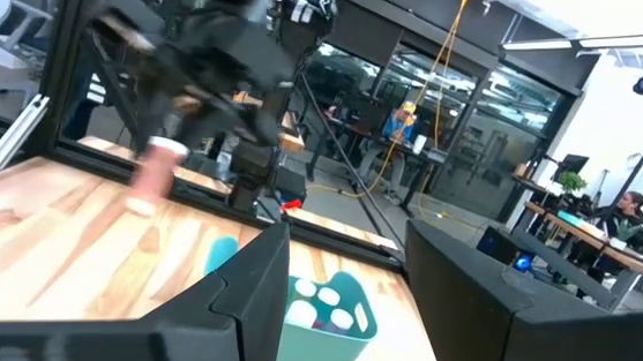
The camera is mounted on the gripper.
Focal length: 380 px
please estimate depth for the surface at x=480, y=188
4.91m

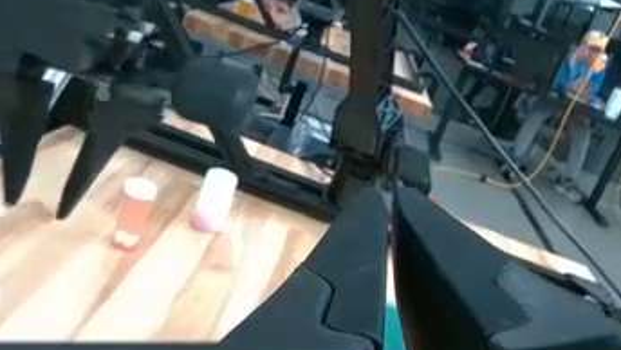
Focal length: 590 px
please estimate depth for the surface at x=425, y=231
0.09m

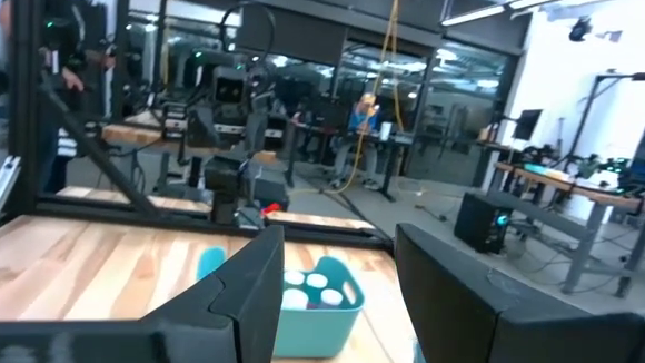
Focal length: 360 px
please estimate depth for the surface at x=222, y=237
0.70m

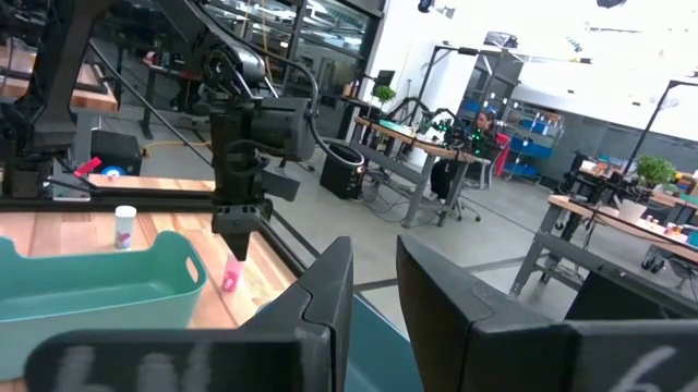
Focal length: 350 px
please estimate depth for the surface at x=73, y=213
0.58m

